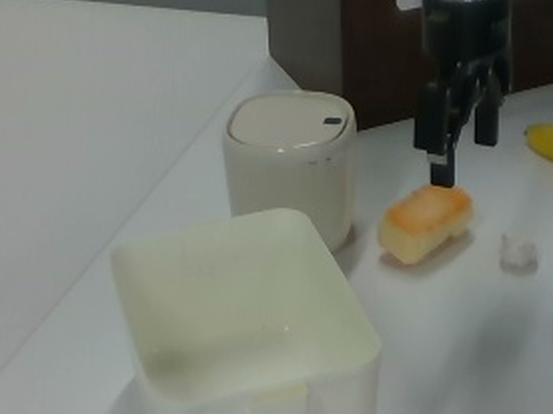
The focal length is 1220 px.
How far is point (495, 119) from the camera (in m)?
1.129
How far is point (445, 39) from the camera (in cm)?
102.3
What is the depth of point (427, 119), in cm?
103.2
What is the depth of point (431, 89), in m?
1.020
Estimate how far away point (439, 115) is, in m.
1.024
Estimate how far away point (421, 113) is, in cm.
103.3
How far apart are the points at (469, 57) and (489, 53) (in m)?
0.017
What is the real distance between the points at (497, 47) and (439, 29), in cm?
5.1
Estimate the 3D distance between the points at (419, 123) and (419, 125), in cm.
0.2
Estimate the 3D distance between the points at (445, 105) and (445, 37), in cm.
5.7
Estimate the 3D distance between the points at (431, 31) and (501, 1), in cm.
6.2
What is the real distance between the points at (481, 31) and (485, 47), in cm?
1.5
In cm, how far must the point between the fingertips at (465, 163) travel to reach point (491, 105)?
6.0
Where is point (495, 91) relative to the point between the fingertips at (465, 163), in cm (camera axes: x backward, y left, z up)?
2.6, -2.3, 6.2
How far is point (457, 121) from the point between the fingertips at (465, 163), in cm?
7.6
